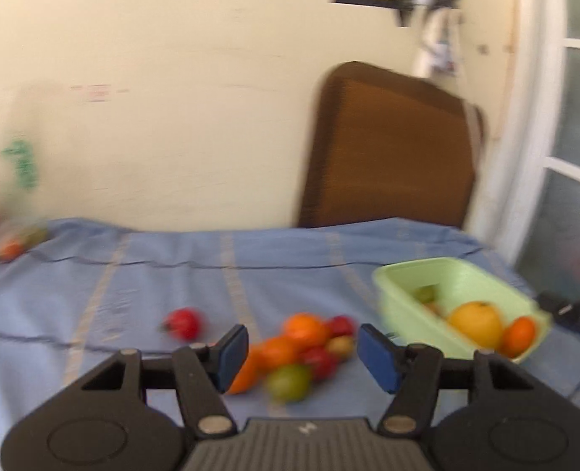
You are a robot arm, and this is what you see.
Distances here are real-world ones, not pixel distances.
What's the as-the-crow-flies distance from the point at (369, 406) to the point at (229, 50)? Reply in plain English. About 45.5 cm.
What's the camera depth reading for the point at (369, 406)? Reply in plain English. 20.5 cm.
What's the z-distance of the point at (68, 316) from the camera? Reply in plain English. 23.7 cm or so.
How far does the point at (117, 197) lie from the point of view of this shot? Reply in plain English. About 42.4 cm.
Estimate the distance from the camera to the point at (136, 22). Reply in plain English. Somewhere near 32.7 cm.
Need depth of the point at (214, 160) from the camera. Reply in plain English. The camera is 44.6 cm from the point at (214, 160).
